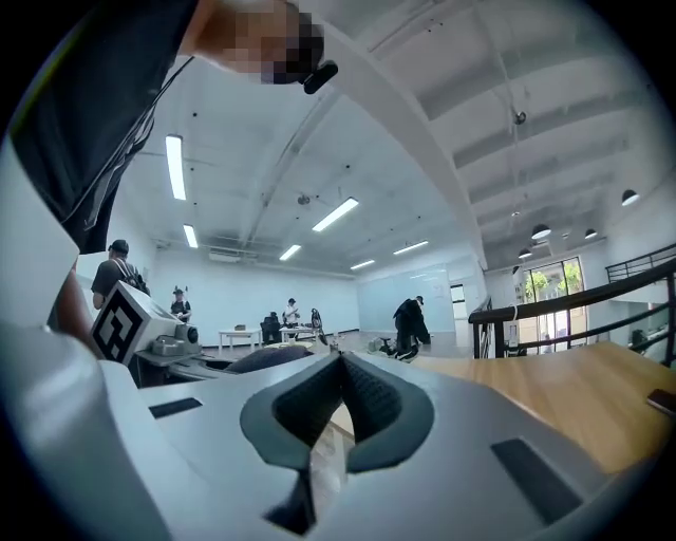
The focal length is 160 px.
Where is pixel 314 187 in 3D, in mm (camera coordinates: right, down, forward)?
(-584, -1760, 3008)

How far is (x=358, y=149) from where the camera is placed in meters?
2.217

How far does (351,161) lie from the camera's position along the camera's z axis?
2451mm

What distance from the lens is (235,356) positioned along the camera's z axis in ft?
10.360

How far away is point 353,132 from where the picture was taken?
191.4cm

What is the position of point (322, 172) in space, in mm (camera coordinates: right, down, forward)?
(-371, -1865, 2652)

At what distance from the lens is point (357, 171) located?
2.694 meters

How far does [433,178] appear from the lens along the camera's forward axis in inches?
46.04

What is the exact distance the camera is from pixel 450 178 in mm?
1156

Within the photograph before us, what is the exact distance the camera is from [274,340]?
3.762 m

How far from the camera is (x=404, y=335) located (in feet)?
6.968

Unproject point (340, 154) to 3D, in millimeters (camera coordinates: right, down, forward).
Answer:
(-33, -1985, 2302)
